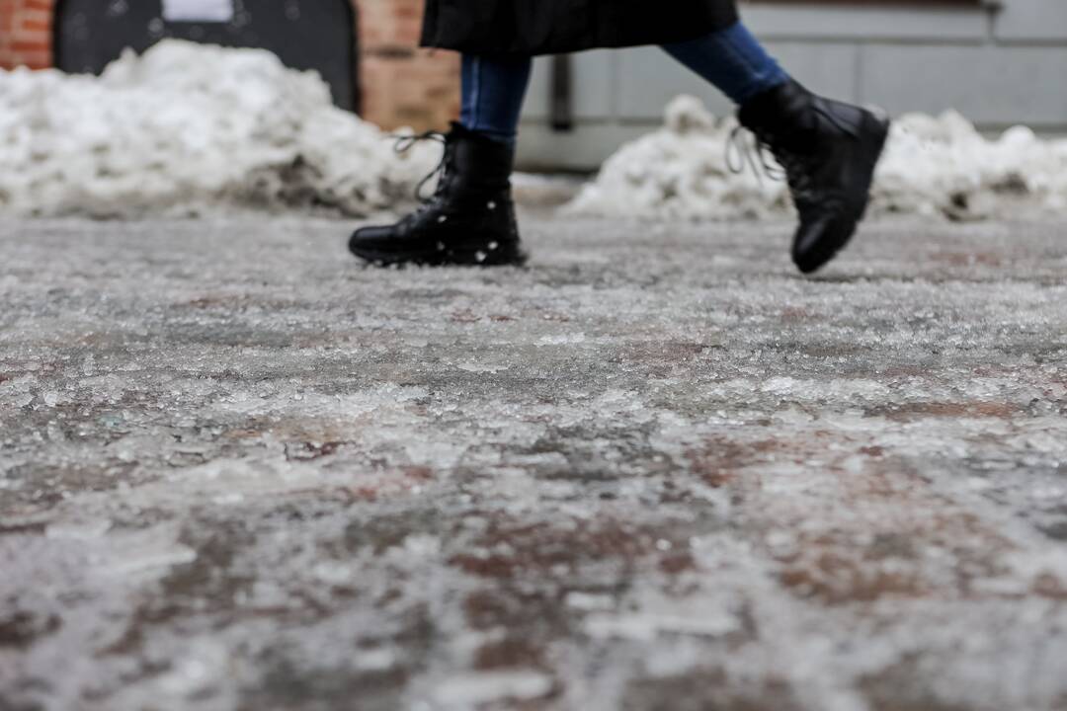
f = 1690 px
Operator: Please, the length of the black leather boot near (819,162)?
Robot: Looks like 0.26 metres.
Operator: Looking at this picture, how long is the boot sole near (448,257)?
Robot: Looks like 0.29 metres.
